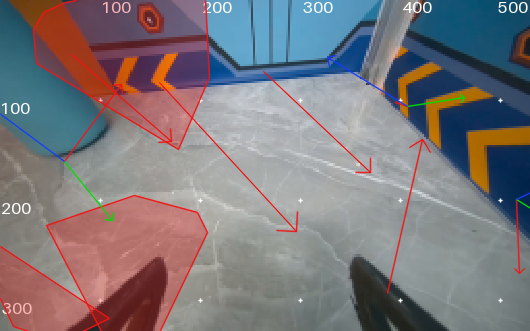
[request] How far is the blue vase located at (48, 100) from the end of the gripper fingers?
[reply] My estimate: 31.5 cm.
